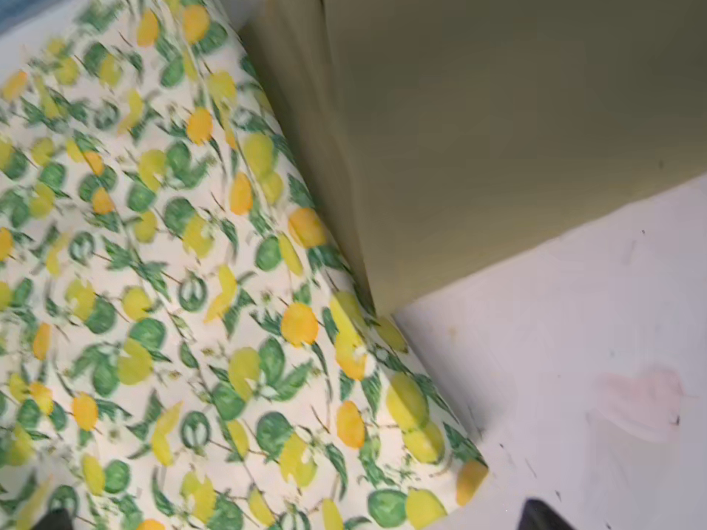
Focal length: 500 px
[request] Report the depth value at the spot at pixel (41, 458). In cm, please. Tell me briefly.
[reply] Its depth is about 29.9 cm.
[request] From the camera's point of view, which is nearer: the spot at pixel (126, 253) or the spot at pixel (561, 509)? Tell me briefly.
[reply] I'd say the spot at pixel (561, 509).
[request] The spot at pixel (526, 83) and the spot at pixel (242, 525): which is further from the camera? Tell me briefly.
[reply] The spot at pixel (242, 525) is more distant.
